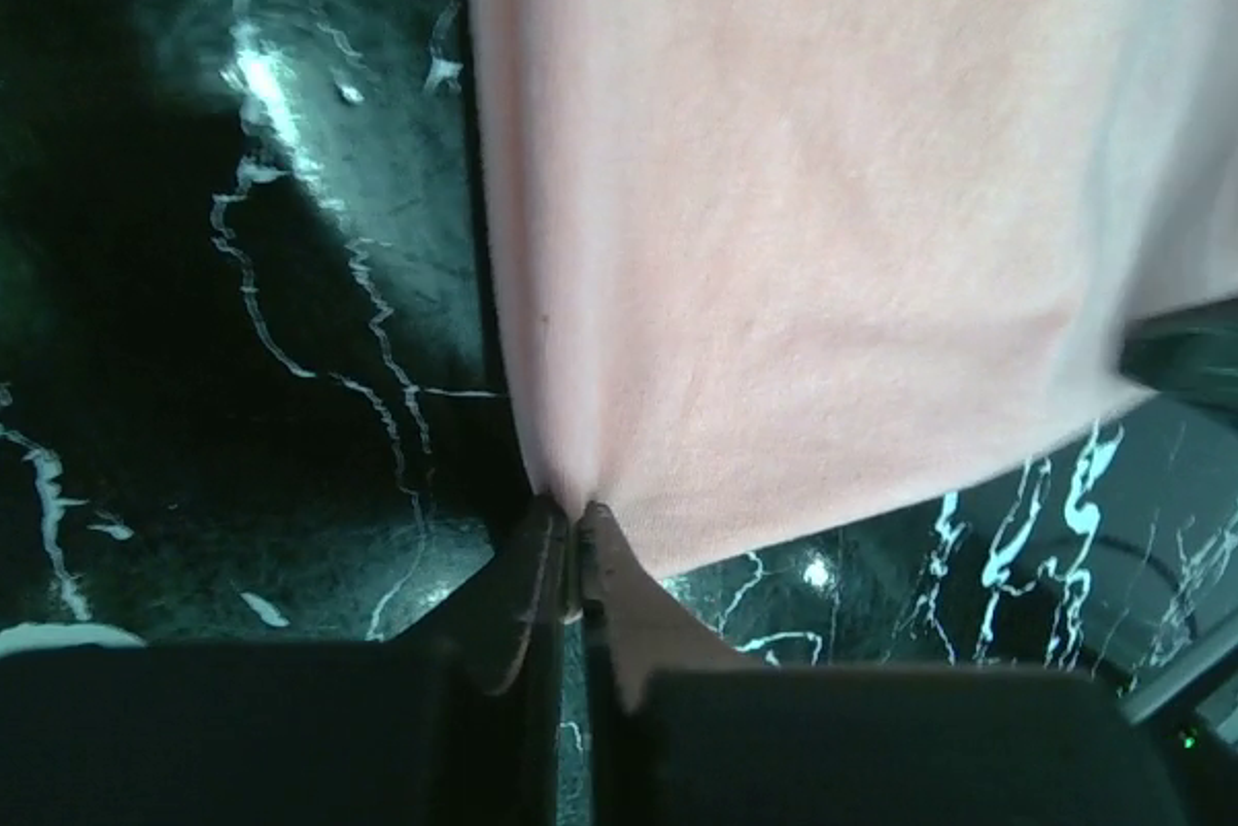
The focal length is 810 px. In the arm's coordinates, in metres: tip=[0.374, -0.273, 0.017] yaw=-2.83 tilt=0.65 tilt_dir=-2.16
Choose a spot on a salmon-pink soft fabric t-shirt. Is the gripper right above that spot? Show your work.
Salmon-pink soft fabric t-shirt: at (843, 184)
Where the gripper would land: (573, 521)
Offset right in the picture ≈ 0.055 m
Offset up in the picture ≈ 0.057 m
Picture right, in the arm's axes = (cos(yaw), sin(yaw)) = (cos(-2.83), sin(-2.83)) = (-0.952, -0.307)
Picture up, in the arm's axes = (-sin(yaw), cos(yaw)) = (0.307, -0.952)
Move = offset right · picture right + offset up · picture up = 0.055 · (-0.952, -0.307) + 0.057 · (0.307, -0.952) = (-0.035, -0.071) m
New position = tip + move = (0.374, -0.273) + (-0.035, -0.071) = (0.339, -0.344) m
Distance to move = √((-0.035)² + (-0.071)²) = 0.079 m
Lined up (within 0.02 m)? 0.079 ≥ 0.02, so no
